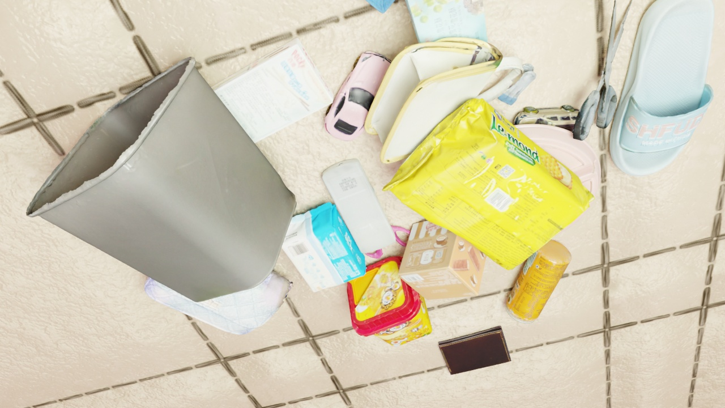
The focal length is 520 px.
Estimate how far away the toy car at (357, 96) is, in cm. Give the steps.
Endpoints: (373, 52), (337, 138)
Actual size: about 11.8 cm
Apparent size = sqrt((373 - 337)^2 + (138 - 52)^2) = 93 px
Distance = focal length * actual size / apparent size = 520 * 11.8 / 93 = 66.0 cm
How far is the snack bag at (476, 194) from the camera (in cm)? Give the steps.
Endpoints: (424, 139), (550, 241)
Actual size: about 20.3 cm
Apparent size = sqrt((550 - 424)^2 + (241 - 139)^2) = 162 px
Distance = focal length * actual size / apparent size = 520 * 20.3 / 162 = 65.2 cm
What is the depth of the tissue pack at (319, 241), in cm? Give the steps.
Endpoints: (300, 214), (341, 284)
Actual size: about 12.2 cm
Apparent size = sqrt((341 - 300)^2 + (284 - 214)^2) = 81 px
Distance = focal length * actual size / apparent size = 520 * 12.2 / 81 = 78.3 cm
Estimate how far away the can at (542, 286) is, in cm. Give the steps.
Endpoints: (560, 242), (515, 318)
Actual size: about 14.5 cm
Apparent size = sqrt((560 - 515)^2 + (318 - 242)^2) = 88 px
Distance = focal length * actual size / apparent size = 520 * 14.5 / 88 = 85.7 cm
